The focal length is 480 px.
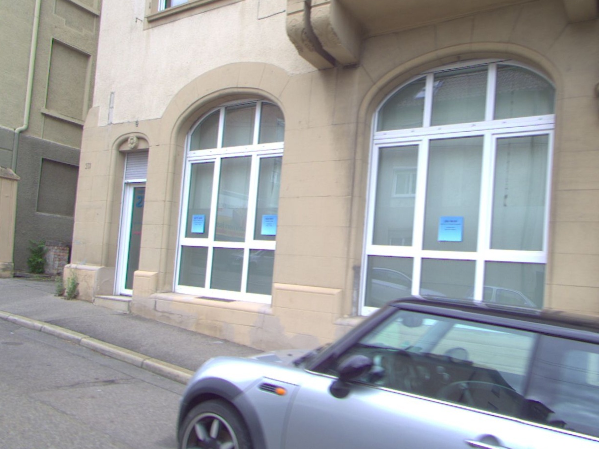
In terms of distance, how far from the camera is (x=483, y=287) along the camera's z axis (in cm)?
559

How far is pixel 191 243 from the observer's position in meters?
8.68

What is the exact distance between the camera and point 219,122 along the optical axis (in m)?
8.58

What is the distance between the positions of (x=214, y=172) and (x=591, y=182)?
6.12 m

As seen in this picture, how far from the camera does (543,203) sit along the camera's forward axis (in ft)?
18.1

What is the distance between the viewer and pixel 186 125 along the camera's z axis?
347 inches

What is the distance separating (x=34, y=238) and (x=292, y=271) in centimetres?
993

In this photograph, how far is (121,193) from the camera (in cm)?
988

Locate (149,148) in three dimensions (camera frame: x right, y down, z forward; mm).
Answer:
(-2725, -1324, 9323)

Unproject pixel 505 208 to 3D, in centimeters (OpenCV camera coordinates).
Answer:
(254, -19, 577)

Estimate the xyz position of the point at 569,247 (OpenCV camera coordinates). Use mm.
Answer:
(2814, 223, 4801)

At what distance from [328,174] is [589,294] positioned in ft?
11.7

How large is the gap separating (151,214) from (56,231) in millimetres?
6873

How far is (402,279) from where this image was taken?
648cm

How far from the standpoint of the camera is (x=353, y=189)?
6.46 m

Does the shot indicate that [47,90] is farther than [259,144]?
Yes

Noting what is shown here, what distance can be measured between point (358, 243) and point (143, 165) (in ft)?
16.8

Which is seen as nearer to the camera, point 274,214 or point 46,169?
point 274,214

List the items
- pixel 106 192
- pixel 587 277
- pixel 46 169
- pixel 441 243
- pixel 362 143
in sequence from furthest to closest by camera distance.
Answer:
pixel 46 169
pixel 106 192
pixel 362 143
pixel 441 243
pixel 587 277

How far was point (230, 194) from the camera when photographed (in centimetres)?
861

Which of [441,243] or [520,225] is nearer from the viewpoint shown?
[520,225]

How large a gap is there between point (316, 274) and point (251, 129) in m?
3.09

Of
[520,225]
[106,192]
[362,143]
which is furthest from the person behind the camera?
[106,192]
